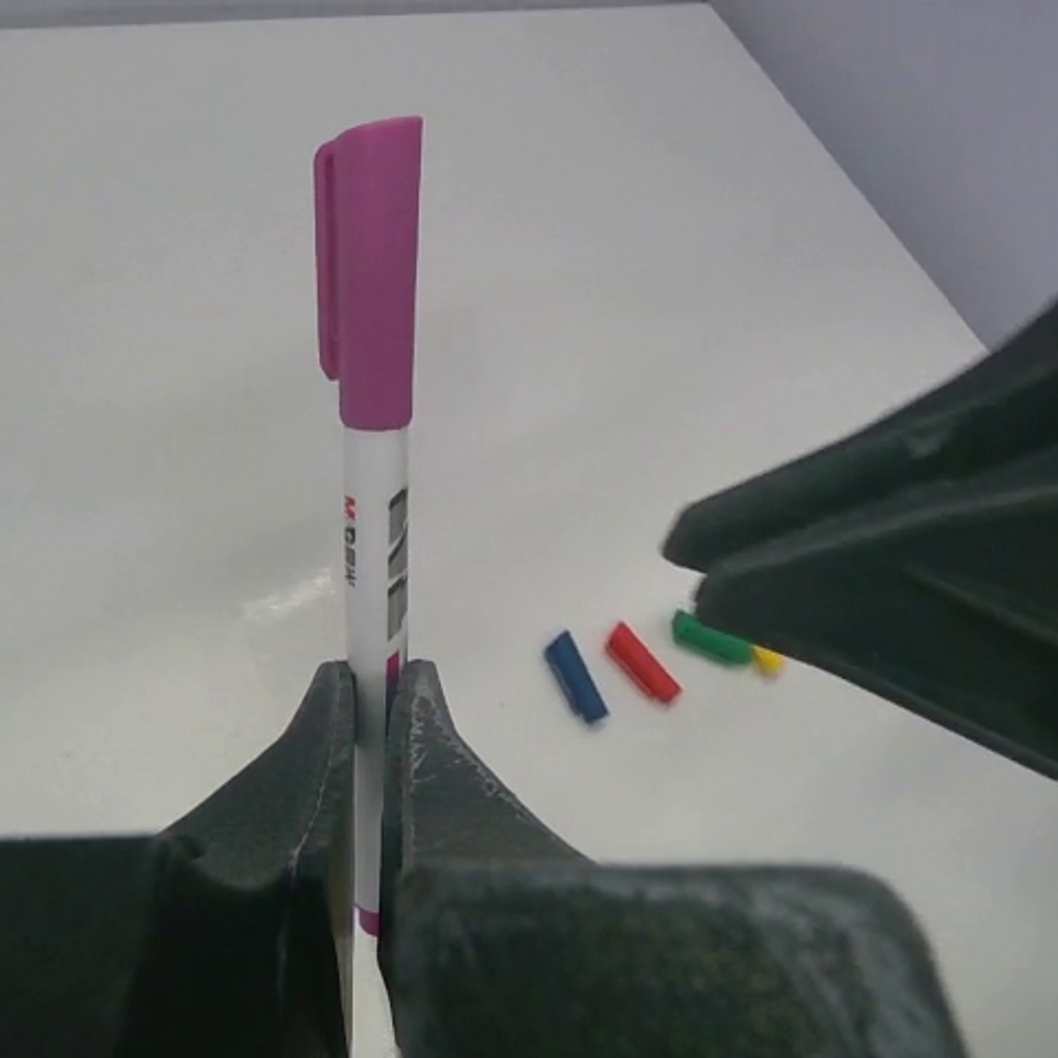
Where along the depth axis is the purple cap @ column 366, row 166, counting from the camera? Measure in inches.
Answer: About 4.2 inches.
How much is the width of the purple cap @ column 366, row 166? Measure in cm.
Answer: About 1.3 centimetres.
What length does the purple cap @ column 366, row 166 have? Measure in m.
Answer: About 0.039 metres.
